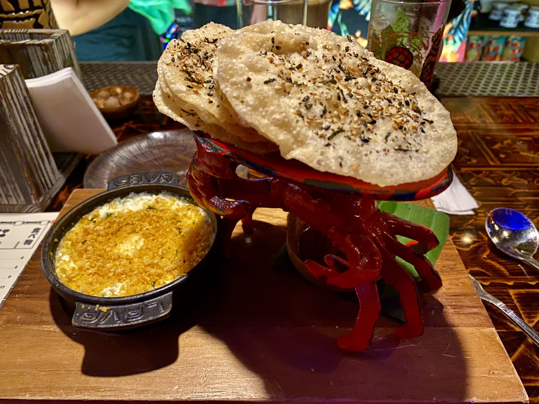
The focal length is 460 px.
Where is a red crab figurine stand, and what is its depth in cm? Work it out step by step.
Position in the image: (336, 224)
Edge pixels: (195, 155), (435, 289)
Size in pixels = √((435 - 195)² + (289 - 155)²) = 275 px
True size ≈ 17.1 cm
Distance from the camera = focal length × true size / size in pixels = 460 × 17.1 / 275 = 28.6 cm
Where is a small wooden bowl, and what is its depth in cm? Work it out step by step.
Position in the image: (119, 108)
Edge pixels: (92, 99), (138, 101)
Size in pixels = √((138 - 92)² + (101 - 99)²) = 46 px
True size ≈ 5.6 cm
Distance from the camera = focal length × true size / size in pixels = 460 × 5.6 / 46 = 56.0 cm
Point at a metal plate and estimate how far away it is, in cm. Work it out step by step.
Position in the image: (143, 157)
Edge pixels: (84, 174), (195, 144)
Size in pixels = √((195 - 84)² + (174 - 144)²) = 115 px
True size ≈ 12.3 cm
Distance from the camera = focal length × true size / size in pixels = 460 × 12.3 / 115 = 49.2 cm
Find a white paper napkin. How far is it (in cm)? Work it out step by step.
Position in the image: (69, 113)
Edge pixels: (39, 77), (101, 152)
Size in pixels = √((101 - 39)² + (152 - 77)²) = 97 px
True size ≈ 10.0 cm
Distance from the camera = focal length × true size / size in pixels = 460 × 10.0 / 97 = 47.4 cm
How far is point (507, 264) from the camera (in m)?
0.376
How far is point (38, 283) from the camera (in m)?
0.344
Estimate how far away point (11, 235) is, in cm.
40.6
